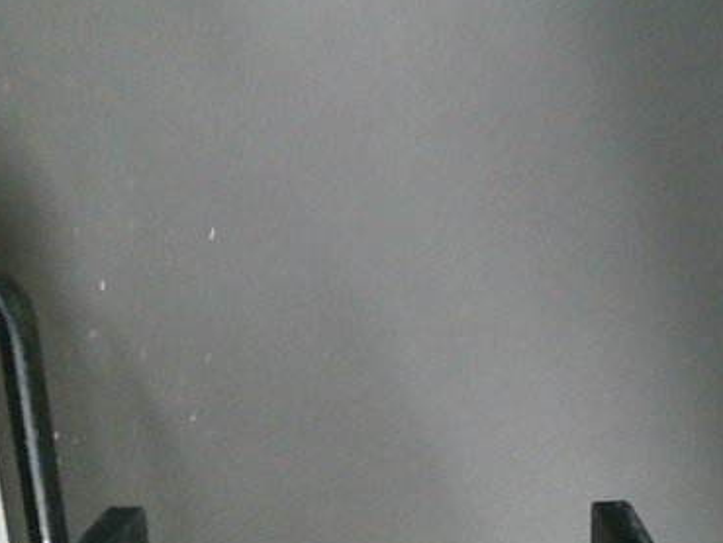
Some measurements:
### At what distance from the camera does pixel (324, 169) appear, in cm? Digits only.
37.5

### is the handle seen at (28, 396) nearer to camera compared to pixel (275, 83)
yes

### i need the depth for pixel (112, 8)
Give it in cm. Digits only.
35.9

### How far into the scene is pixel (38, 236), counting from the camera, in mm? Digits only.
379

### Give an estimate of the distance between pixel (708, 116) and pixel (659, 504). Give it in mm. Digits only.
215

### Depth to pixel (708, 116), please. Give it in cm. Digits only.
37.2

